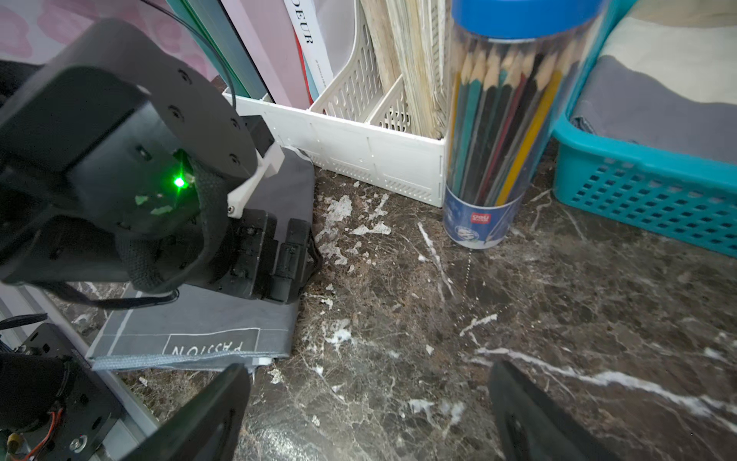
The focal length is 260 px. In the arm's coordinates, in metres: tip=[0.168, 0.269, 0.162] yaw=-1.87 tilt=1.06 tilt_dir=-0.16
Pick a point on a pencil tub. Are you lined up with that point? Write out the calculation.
Pencil tub: at (520, 45)
Where the gripper would land if lowered vertically: (411, 399)
Offset right in the image: about 0.079 m
Offset up in the image: about 0.115 m
Image right, in the arm's axes = (cos(yaw), sin(yaw)) = (cos(-1.87), sin(-1.87)) = (-0.295, -0.956)
Image up, in the arm's axes = (-sin(yaw), cos(yaw)) = (0.956, -0.295)
Move = offset right * image right + offset up * image up = 0.079 * (-0.295, -0.956) + 0.115 * (0.956, -0.295) = (0.087, -0.109) m
New position = tip + move = (0.168, 0.269) + (0.087, -0.109) = (0.255, 0.160) m
Distance to move = sqrt(0.087^2 + (-0.109)^2) = 0.139 m
Lined up (within 0.02 m)? 0.139 >= 0.02, so no
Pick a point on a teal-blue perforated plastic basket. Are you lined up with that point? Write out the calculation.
Teal-blue perforated plastic basket: at (669, 193)
Where the gripper would land if lowered vertically: (411, 399)
Offset right in the image: about 0.205 m
Offset up in the image: about 0.117 m
Image right, in the arm's axes = (cos(yaw), sin(yaw)) = (cos(-1.87), sin(-1.87)) = (-0.295, -0.956)
Image up, in the arm's axes = (-sin(yaw), cos(yaw)) = (0.956, -0.295)
Move = offset right * image right + offset up * image up = 0.205 * (-0.295, -0.956) + 0.117 * (0.956, -0.295) = (0.051, -0.230) m
New position = tip + move = (0.168, 0.269) + (0.051, -0.230) = (0.219, 0.039) m
Distance to move = sqrt(0.051^2 + (-0.230)^2) = 0.236 m
Lined up (within 0.02 m)? 0.236 >= 0.02, so no
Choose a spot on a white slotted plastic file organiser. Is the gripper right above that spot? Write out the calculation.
White slotted plastic file organiser: at (397, 160)
Where the gripper would land if lowered vertically: (411, 399)
Offset right in the image: about 0.010 m (measured parallel to the ground, though from here the point appears left of the landing spot)
Offset up in the image: about 0.201 m
Image right, in the arm's axes = (cos(yaw), sin(yaw)) = (cos(-1.87), sin(-1.87)) = (-0.295, -0.956)
Image up, in the arm's axes = (-sin(yaw), cos(yaw)) = (0.956, -0.295)
Move = offset right * image right + offset up * image up = 0.010 * (-0.295, -0.956) + 0.201 * (0.956, -0.295) = (0.189, -0.069) m
New position = tip + move = (0.168, 0.269) + (0.189, -0.069) = (0.357, 0.200) m
Distance to move = sqrt(0.189^2 + (-0.069)^2) = 0.201 m
Lined up (within 0.02 m)? 0.201 >= 0.02, so no
